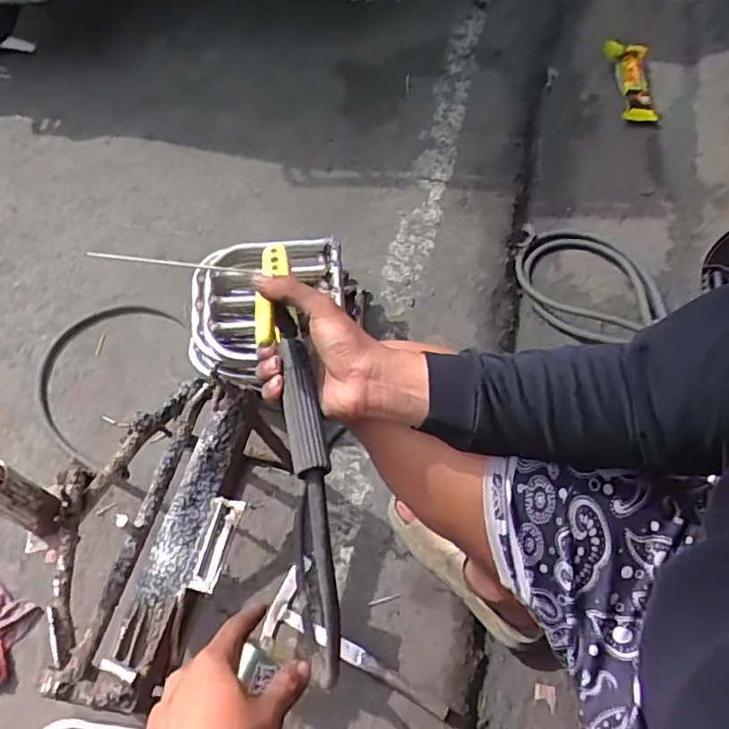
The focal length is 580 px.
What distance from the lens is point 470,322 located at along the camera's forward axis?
113.4 cm

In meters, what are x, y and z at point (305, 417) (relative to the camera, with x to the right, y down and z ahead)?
(-0.049, 0.045, 0.485)

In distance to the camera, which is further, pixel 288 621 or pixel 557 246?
pixel 557 246

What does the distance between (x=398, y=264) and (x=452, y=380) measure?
766 millimetres

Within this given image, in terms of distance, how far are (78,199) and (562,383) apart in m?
1.33

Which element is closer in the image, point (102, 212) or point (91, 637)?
point (91, 637)

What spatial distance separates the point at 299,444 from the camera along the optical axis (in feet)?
1.54

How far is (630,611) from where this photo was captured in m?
0.50

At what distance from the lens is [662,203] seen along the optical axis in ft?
4.33

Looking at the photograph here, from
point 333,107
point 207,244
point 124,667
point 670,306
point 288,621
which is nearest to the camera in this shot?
point 124,667

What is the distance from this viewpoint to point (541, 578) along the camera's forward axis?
0.52 meters

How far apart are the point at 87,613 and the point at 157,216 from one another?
847 mm

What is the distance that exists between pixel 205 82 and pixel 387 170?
0.56 meters

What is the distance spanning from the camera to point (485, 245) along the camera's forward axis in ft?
4.04

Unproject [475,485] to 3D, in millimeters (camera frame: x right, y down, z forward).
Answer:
(99, 108, 516)

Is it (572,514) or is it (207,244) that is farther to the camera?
(207,244)

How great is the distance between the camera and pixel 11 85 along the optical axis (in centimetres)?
167.1

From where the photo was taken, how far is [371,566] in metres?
0.93

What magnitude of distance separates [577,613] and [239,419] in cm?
46.3

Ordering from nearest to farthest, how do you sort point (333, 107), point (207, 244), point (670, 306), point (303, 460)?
point (303, 460), point (670, 306), point (207, 244), point (333, 107)

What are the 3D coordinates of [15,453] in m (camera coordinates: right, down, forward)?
(-0.652, 0.167, 1.082)

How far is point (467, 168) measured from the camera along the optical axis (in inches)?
53.01

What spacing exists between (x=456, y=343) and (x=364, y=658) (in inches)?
22.93
